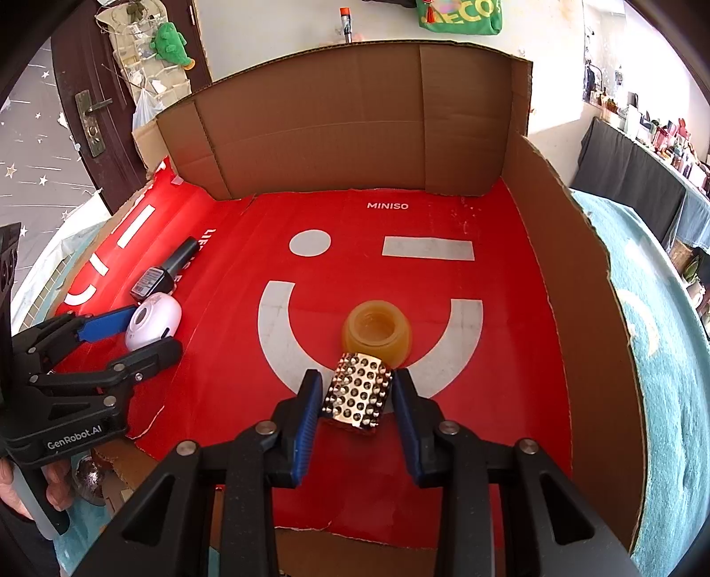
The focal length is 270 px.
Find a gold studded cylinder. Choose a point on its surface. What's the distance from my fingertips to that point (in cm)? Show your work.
Where the fingertips would meet: pixel (358, 383), depth: about 12.9 cm
Gold studded cylinder: pixel (358, 391), depth: about 10.7 cm
Ahead = object depth - fingertip depth = 10.7 - 12.9 = -2.2 cm
Right of the fingertips: about 0.0 cm
Down from the fingertips: about -0.3 cm
Straight-line distance = sqrt(ahead^2 + right^2 + down^2) = sqrt((-2.2)^2 + 0.0^2 + (-0.3)^2) = 2.2 cm
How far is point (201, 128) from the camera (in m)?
0.199
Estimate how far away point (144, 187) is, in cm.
20.8
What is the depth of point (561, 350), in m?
0.096
